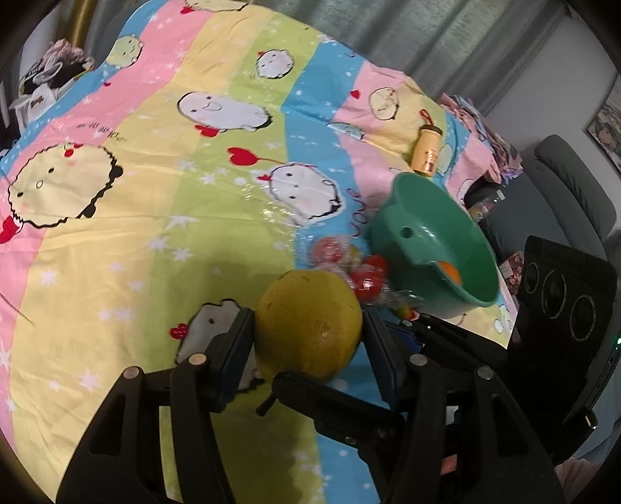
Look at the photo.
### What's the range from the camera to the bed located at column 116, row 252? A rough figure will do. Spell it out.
fourteen centimetres

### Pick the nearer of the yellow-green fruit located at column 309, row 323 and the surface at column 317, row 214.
the yellow-green fruit located at column 309, row 323

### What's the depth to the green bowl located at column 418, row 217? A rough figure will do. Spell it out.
thirty-five centimetres

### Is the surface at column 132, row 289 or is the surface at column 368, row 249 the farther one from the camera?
the surface at column 368, row 249

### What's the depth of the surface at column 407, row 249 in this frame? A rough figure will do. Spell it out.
twenty centimetres

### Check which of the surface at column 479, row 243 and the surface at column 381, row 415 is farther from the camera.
the surface at column 479, row 243

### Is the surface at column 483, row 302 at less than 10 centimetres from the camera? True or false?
false

